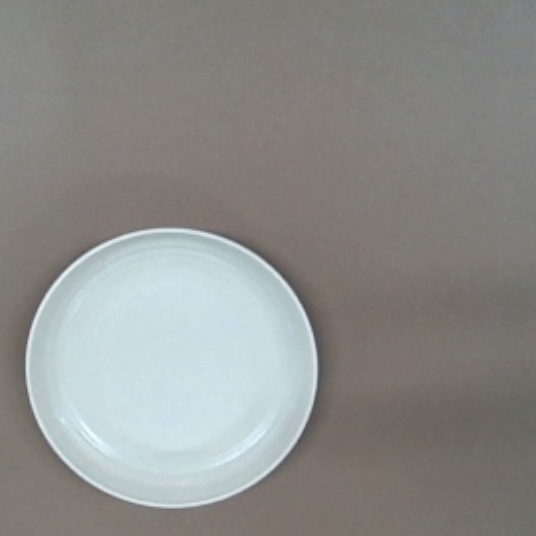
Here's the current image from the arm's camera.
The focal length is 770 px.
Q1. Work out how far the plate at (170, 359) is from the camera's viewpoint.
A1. Depth: 538 mm.

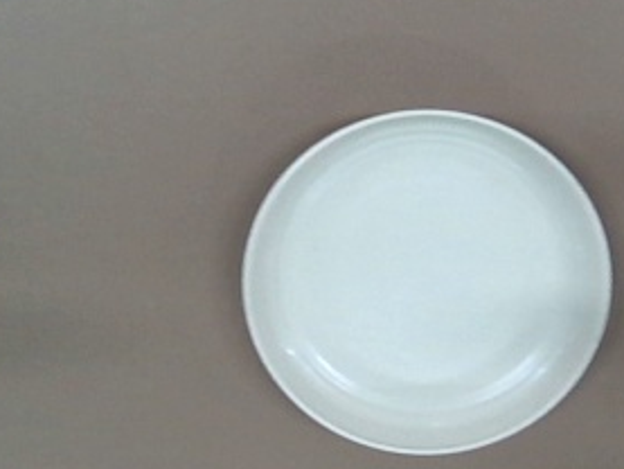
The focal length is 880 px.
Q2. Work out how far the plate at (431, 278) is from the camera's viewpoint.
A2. Depth: 491 mm.

